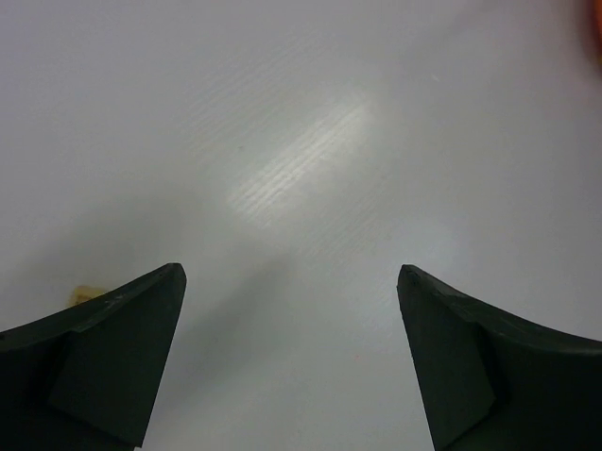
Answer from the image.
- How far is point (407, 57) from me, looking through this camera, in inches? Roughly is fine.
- 11 in
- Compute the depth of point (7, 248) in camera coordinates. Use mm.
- 228 mm
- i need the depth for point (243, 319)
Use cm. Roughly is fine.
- 27 cm
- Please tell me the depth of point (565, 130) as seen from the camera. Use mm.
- 330 mm
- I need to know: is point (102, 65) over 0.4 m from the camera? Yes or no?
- no
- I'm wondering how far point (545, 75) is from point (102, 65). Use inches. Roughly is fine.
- 14 in
